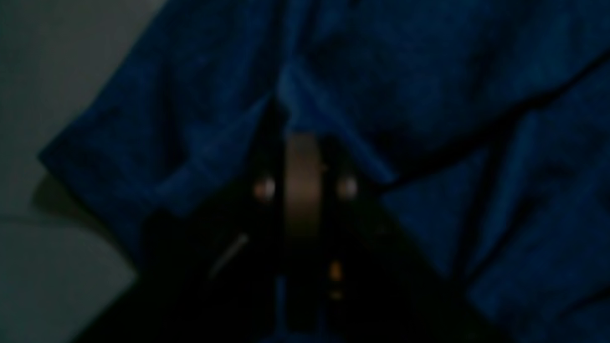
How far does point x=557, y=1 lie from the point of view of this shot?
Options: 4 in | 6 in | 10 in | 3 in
6 in
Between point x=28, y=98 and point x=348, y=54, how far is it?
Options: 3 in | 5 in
5 in
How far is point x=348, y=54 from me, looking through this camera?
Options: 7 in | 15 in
7 in
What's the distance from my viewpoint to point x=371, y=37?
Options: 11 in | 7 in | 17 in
7 in
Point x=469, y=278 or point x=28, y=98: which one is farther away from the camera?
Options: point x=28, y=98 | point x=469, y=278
point x=28, y=98
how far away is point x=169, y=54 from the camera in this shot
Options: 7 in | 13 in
7 in
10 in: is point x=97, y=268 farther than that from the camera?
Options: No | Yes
No
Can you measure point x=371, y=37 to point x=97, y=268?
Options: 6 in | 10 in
6 in
